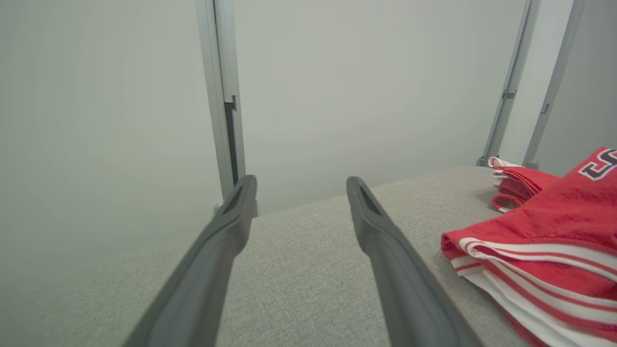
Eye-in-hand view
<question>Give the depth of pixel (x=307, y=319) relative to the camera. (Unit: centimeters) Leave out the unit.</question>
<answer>19.2</answer>
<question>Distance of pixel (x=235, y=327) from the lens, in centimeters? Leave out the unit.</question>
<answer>18.8</answer>
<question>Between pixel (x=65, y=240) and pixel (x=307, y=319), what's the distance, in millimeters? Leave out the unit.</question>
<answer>603</answer>
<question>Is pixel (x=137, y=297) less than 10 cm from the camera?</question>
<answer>no</answer>
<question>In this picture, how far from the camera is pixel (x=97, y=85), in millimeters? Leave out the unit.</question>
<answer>426</answer>
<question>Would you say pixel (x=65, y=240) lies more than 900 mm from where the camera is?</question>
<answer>no</answer>
